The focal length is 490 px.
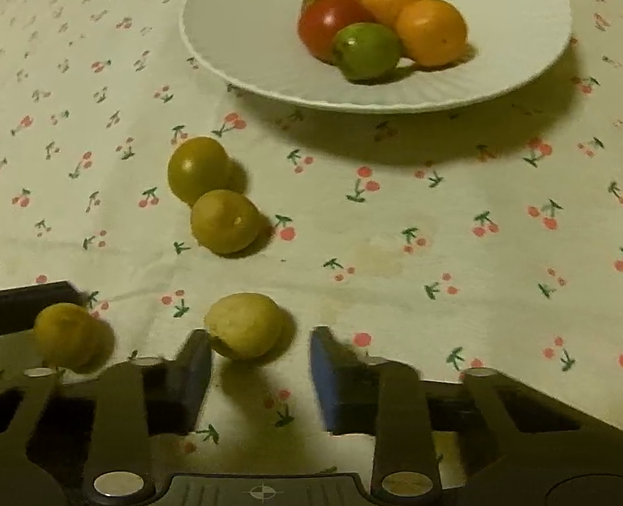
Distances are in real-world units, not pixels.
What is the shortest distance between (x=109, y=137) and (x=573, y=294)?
241 millimetres

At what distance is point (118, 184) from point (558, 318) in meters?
0.21

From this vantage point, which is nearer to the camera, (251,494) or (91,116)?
(251,494)

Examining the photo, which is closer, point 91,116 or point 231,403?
point 231,403

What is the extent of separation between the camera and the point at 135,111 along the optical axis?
0.831 ft

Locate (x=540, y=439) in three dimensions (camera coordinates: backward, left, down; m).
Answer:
(-0.067, -0.036, 0.029)

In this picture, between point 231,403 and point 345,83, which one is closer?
point 231,403

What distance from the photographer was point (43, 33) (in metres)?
0.33

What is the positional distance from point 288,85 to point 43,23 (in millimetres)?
281

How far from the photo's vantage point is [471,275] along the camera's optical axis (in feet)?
0.60

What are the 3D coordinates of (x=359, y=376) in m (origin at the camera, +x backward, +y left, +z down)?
(-0.102, -0.010, 0.026)

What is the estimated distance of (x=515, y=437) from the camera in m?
0.07

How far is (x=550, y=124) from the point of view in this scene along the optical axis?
21.8 cm

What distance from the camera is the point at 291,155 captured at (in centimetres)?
22.6

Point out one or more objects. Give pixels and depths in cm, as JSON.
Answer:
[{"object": "paler yellow round fruit", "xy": [246, 325], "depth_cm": 16.9}]

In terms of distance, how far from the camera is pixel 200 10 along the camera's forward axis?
9.53 inches

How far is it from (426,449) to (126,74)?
0.927 ft

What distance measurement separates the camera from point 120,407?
7.6 centimetres
